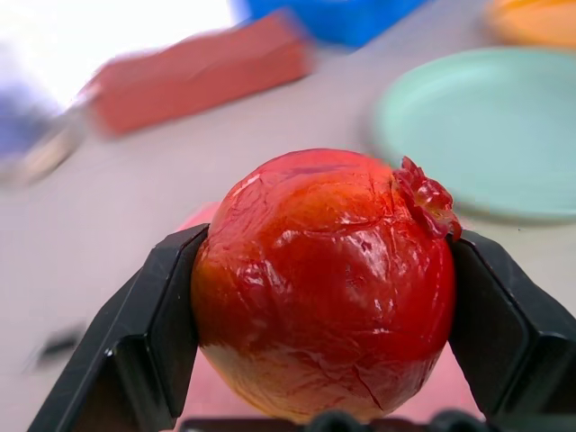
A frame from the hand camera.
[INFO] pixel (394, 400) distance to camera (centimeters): 7.8
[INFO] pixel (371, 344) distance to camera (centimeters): 6.9
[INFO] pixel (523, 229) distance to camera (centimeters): 20.8
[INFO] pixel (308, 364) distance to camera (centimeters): 7.1
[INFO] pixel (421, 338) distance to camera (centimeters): 7.2
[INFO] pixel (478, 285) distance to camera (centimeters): 7.3
